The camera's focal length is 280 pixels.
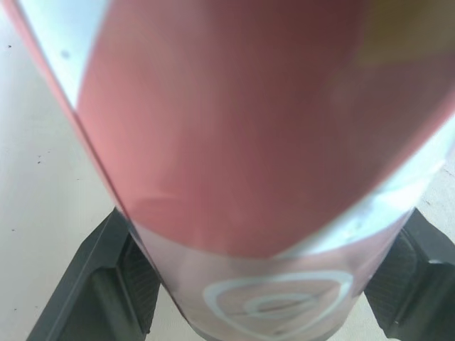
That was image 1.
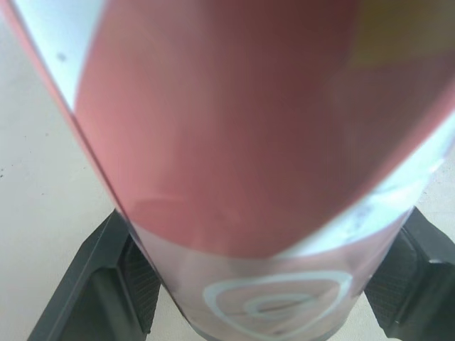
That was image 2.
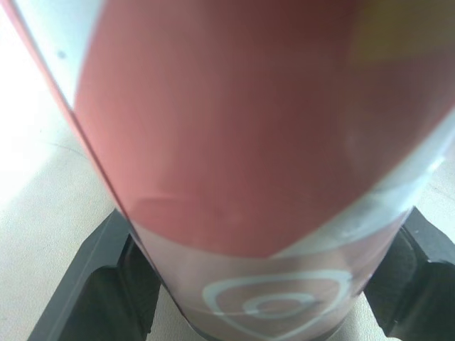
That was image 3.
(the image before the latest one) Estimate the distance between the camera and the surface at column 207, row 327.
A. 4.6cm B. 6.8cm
B
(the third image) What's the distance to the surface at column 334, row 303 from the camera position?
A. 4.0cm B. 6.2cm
B
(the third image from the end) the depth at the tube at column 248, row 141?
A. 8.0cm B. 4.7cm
B
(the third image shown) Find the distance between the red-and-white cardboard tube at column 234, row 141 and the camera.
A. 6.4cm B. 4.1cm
B
